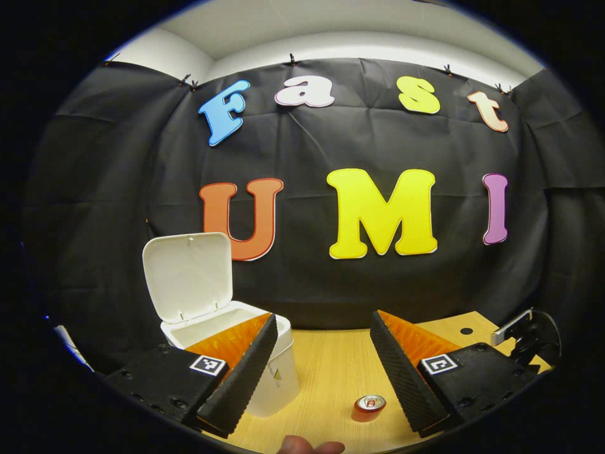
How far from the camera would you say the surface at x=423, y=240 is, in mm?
526 mm
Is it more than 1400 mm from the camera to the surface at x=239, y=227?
no
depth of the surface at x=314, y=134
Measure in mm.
589 mm
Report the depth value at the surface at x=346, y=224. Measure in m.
0.557 m
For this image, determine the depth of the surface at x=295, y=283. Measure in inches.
23.0 in
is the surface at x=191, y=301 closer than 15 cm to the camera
no
